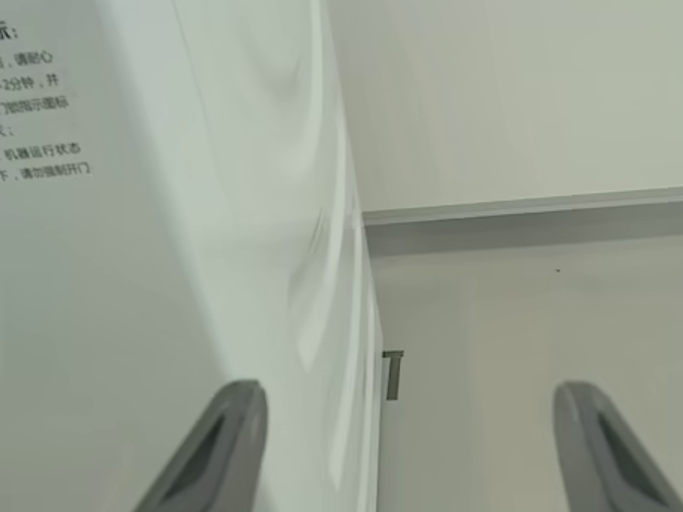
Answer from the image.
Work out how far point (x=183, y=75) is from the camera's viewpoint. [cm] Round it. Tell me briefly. I'd say 24 cm.
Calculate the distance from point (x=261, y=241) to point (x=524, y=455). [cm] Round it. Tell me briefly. It comes to 42 cm.
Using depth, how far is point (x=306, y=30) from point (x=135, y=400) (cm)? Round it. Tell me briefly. About 31 cm apart.
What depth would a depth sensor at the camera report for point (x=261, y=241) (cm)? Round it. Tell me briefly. It's 32 cm away.
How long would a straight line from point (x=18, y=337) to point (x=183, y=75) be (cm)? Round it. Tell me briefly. Close to 11 cm.
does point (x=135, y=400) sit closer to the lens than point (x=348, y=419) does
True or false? True.
